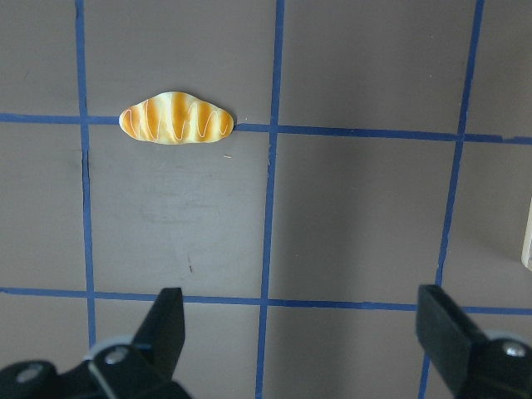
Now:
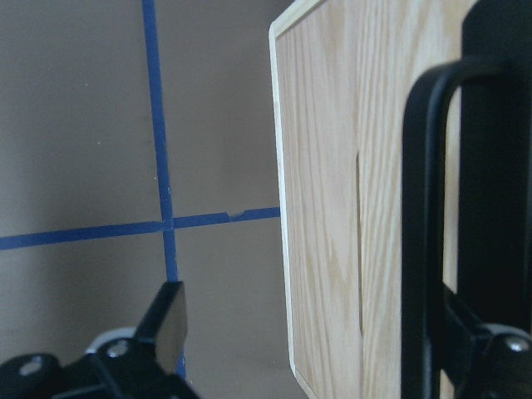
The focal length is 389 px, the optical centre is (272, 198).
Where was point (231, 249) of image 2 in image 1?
[498, 163]
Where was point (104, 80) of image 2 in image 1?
[443, 34]
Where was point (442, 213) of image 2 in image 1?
out of view
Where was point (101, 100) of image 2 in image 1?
[438, 47]
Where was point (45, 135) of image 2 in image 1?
[400, 67]
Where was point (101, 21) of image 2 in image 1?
out of view
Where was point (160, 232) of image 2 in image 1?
[454, 141]
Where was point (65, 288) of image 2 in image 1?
[389, 169]
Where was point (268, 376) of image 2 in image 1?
[503, 263]
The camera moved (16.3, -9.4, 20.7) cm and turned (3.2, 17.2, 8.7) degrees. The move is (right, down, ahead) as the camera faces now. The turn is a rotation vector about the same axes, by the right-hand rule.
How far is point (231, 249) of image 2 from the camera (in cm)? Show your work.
Same point in image 1: (498, 163)
Lens distortion: small
Corrected for the turn = (498, 163) rotated by (-3.2, -17.2, -8.7) degrees = (356, 166)
Disparity in x = 356 - 231 = 125 px
Pixels from centre = 356 - 272 = 84 px
Depth = (focal length · move right - pixels from centre · move ahead) / disparity = (389 · 16.3 - 84 · 20.7) / 125 = (6340.7 - 1738.8) / 125 = 4601.9 / 125 = 36.8 cm
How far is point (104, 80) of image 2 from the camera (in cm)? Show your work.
Same point in image 1: (443, 34)
Lens distortion: small
Corrected for the turn = (443, 34) rotated by (-3.2, -17.2, -8.7) degrees = (293, 56)
Disparity in x = 293 - 104 = 189 px
Pixels from centre = 293 - 272 = 21 px
Depth = (focal length · move right - pixels from centre · move ahead) / disparity = (389 · 16.3 - 21 · 20.7) / 189 = (6340.7 - 434.7) / 189 = 5906 / 189 = 31.2 cm
